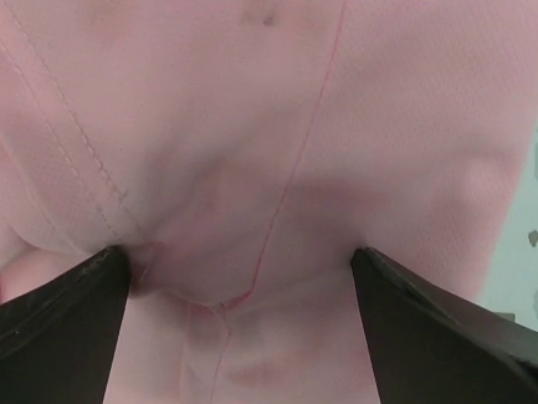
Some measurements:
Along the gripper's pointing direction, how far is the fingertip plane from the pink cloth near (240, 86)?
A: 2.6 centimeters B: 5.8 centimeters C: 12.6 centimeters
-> A
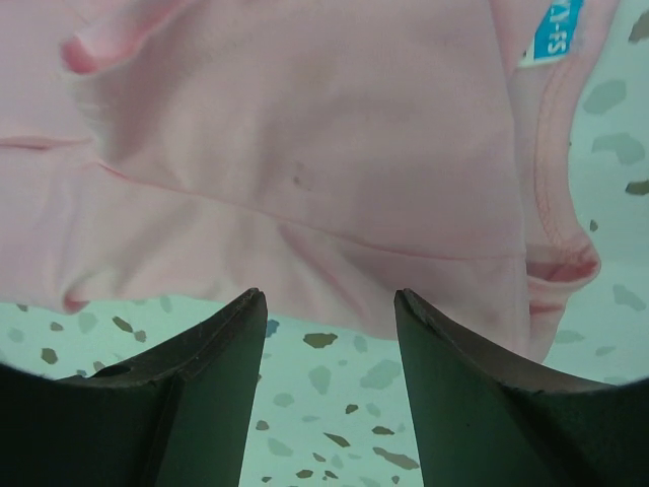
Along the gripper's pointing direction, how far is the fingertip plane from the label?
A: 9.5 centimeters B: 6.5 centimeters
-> B
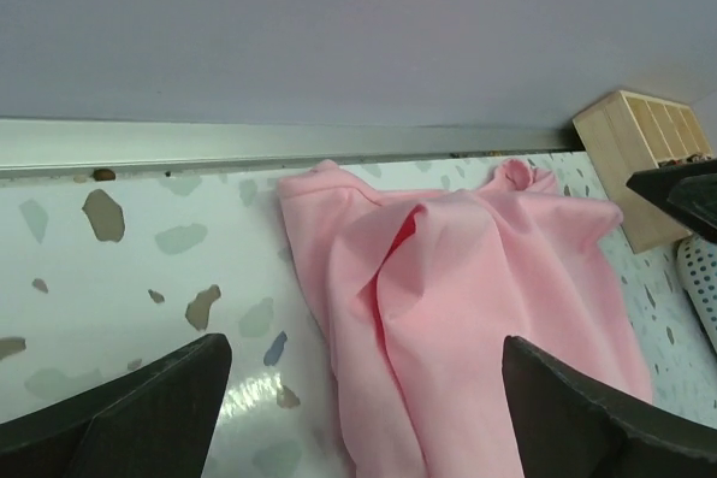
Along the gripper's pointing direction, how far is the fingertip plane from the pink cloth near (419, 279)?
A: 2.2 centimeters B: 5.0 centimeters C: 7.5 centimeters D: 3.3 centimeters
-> B
